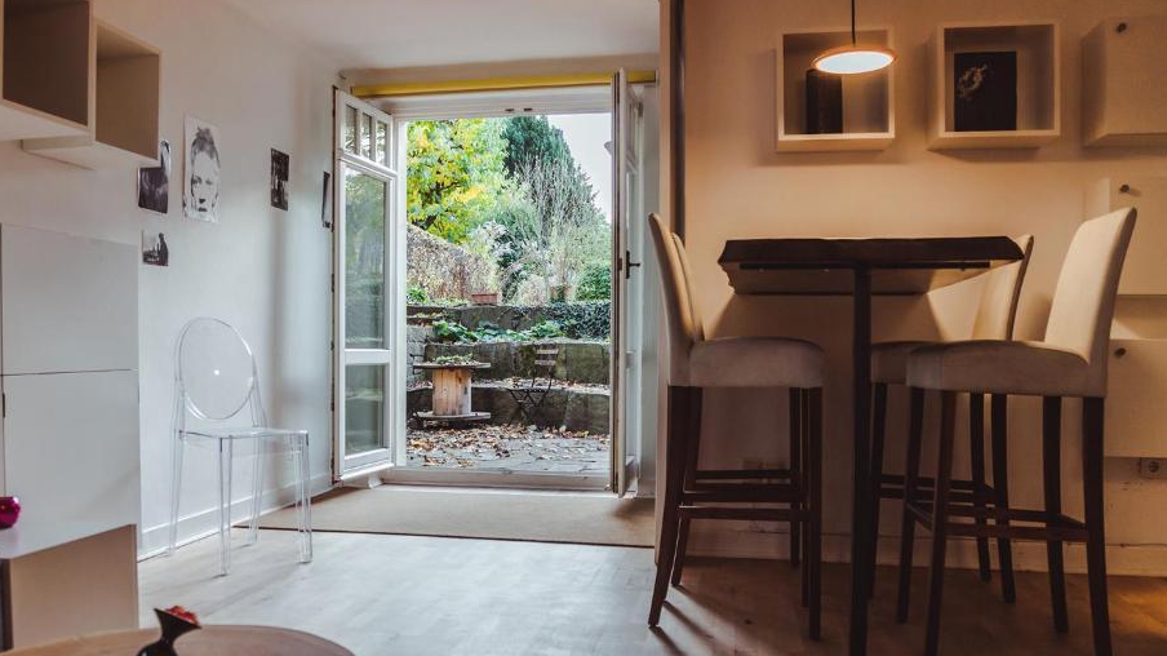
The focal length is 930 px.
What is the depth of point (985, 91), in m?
3.385
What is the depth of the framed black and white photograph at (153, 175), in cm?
362.3
